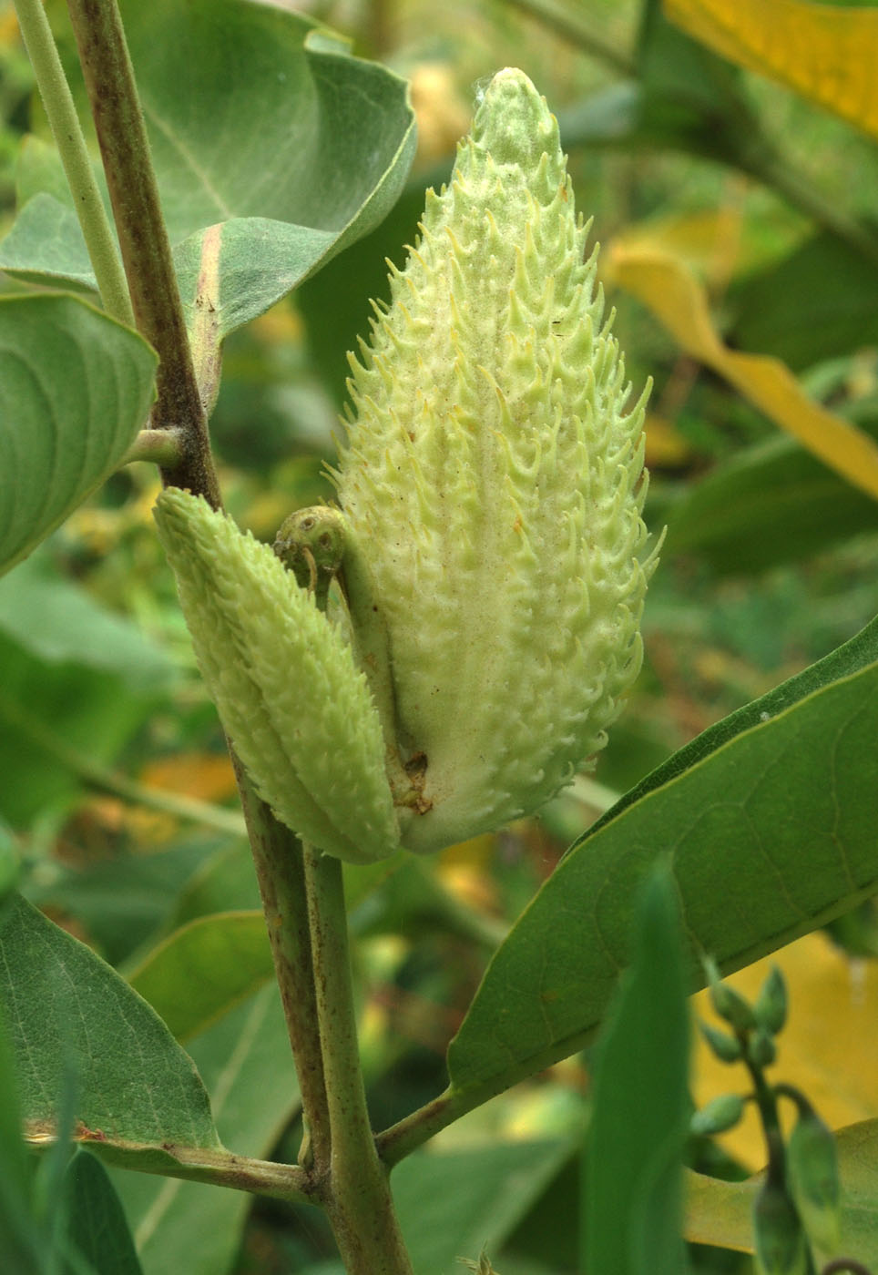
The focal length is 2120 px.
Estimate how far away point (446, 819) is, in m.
0.274
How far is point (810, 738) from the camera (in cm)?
26.1
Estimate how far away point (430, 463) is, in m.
0.269
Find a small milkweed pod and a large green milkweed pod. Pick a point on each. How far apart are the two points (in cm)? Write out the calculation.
Small milkweed pod: at (280, 682), depth: about 25.5 cm
Large green milkweed pod: at (444, 535), depth: about 26.9 cm
Offset in the image plane: about 2.7 cm
Depth offset = 26.9 - 25.5 = 1.4 cm
Distance = sqrt(offset in the image plane^2 + depth offset^2) = sqrt(2.7^2 + 1.4^2) = 3.0 cm
